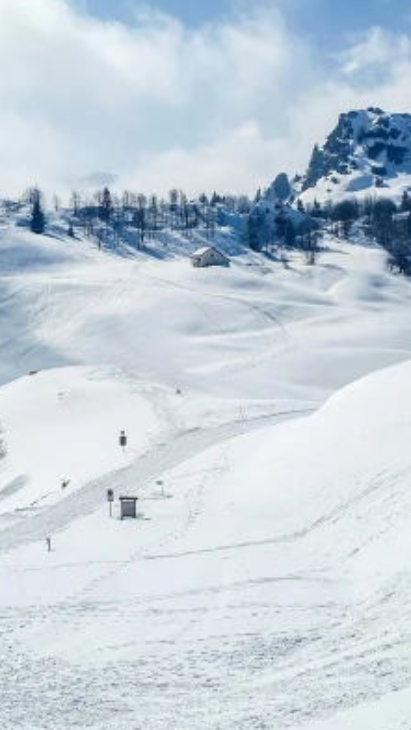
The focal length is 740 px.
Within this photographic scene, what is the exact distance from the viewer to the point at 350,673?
18422 mm

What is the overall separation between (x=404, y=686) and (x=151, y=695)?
259 inches

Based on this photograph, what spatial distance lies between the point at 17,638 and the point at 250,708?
9543 millimetres

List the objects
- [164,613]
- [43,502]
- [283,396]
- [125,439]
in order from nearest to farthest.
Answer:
[164,613]
[43,502]
[125,439]
[283,396]

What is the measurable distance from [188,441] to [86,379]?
95.7 feet

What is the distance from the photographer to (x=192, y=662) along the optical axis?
21456mm

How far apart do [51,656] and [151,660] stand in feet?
10.5

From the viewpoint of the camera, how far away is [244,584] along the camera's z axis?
87.7ft

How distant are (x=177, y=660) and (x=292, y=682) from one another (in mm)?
3954

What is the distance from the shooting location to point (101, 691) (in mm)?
20390

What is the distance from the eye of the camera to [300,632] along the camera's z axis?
73.6ft

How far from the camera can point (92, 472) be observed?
49.5 meters

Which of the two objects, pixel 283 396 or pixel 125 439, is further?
pixel 283 396

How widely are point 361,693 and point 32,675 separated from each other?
9.62 meters

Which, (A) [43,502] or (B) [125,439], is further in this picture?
(B) [125,439]

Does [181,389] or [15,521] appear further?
[181,389]

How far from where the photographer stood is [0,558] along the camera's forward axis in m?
33.5

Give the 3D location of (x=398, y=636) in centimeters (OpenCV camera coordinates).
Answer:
(482, 664, 1981)

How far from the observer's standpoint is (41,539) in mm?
35876

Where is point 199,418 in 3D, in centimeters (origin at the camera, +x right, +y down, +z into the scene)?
(-41, 403, 5882)

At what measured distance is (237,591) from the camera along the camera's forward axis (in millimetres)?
26159

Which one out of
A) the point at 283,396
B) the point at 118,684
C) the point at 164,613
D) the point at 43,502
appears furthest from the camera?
the point at 283,396

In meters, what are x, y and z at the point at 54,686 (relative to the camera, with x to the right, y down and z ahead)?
(-3.89, 8.20, 21.09)
